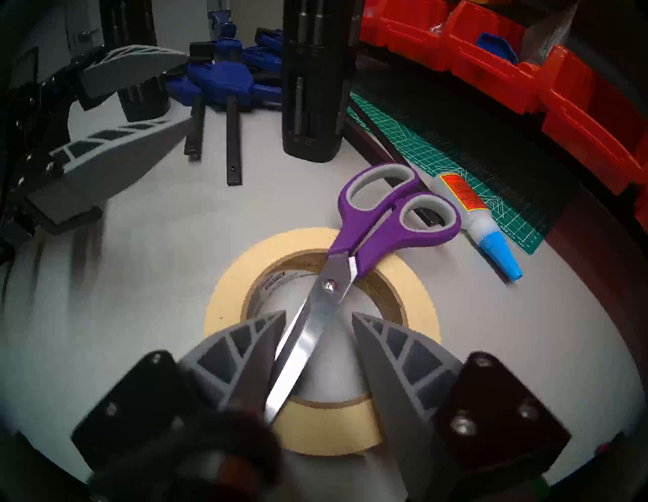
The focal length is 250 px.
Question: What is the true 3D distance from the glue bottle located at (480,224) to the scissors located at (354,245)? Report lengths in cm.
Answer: 11.5 cm

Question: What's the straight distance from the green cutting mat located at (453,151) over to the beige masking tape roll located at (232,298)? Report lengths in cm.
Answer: 30.0 cm

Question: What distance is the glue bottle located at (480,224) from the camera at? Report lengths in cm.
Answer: 17.9 cm

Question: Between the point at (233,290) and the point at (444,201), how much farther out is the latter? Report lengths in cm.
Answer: 2.9 cm

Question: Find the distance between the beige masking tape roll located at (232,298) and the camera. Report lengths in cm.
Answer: 11.9 cm

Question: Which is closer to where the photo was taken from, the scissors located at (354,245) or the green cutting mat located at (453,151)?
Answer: The scissors

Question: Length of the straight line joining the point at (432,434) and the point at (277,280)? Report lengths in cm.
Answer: 11.1 cm

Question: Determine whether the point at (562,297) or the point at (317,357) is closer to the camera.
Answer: The point at (317,357)

